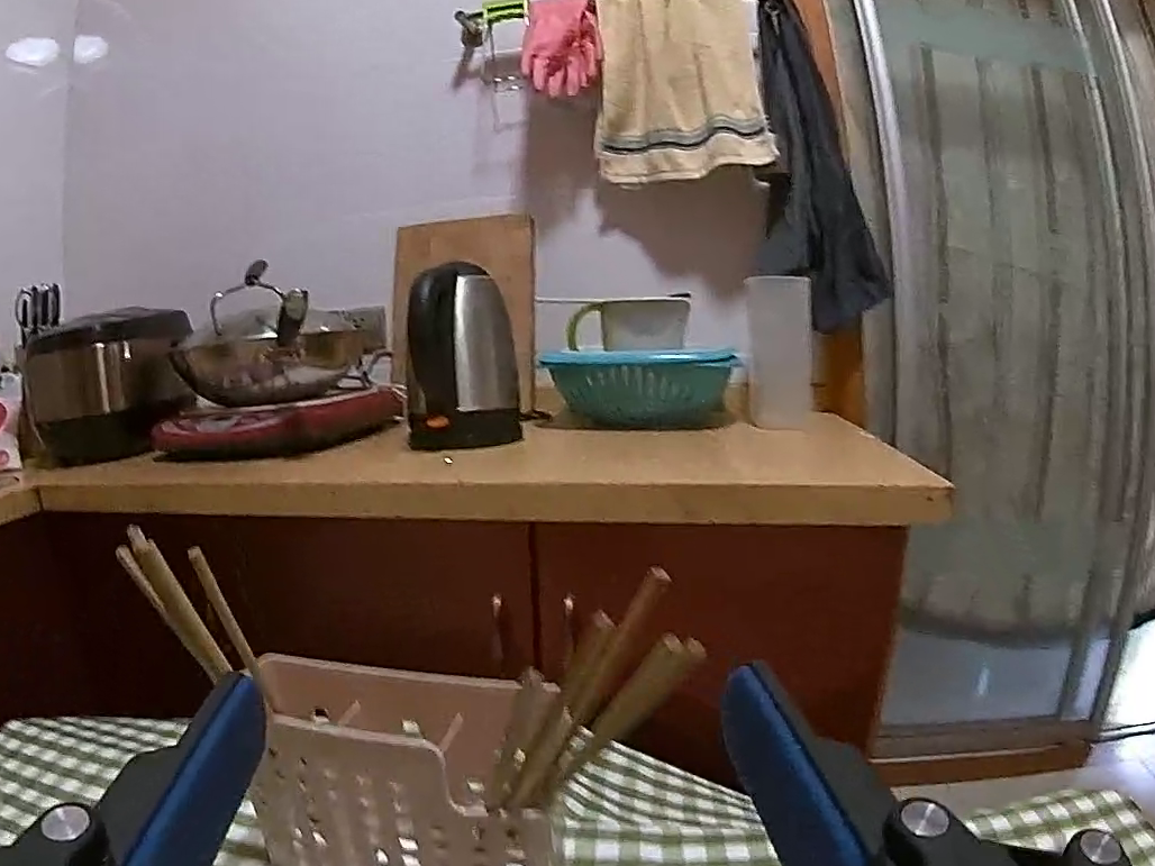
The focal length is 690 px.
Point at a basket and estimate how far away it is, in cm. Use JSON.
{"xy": [376, 823], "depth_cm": 33.0}
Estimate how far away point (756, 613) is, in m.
0.633
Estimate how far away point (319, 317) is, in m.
0.957
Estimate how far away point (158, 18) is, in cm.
122.8
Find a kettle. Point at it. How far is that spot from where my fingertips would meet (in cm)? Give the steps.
Where the fingertips would meet: at (497, 689), depth: about 12.9 cm
Kettle: at (458, 327), depth: about 80.8 cm
Forward = object depth - fingertip depth = 80.8 - 12.9 = 67.9 cm
Right of the fingertips: about -4.0 cm
Down from the fingertips: about -24.1 cm
Distance = sqrt(forward^2 + right^2 + down^2) = sqrt(67.9^2 + (-4.0)^2 + (-24.1)^2) = 72.2 cm
